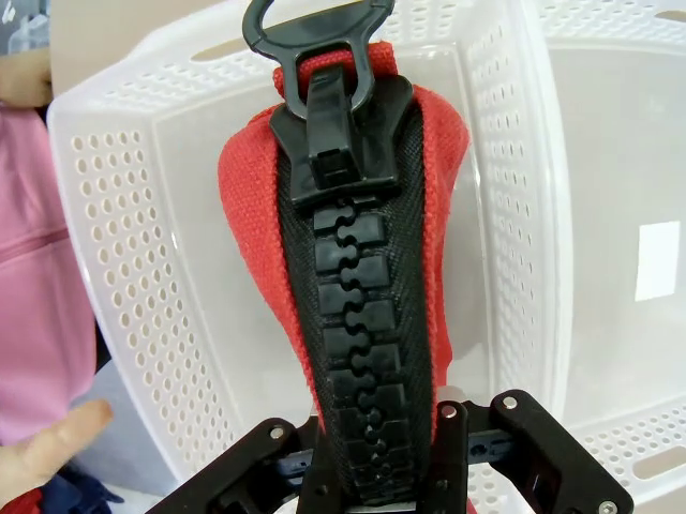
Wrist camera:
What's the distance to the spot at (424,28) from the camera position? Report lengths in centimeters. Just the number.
15.4
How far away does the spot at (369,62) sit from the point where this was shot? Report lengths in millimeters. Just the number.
79
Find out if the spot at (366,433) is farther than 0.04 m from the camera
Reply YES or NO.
YES
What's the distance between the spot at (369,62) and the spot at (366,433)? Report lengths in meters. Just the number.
0.079
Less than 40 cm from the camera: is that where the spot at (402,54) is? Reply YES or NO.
YES
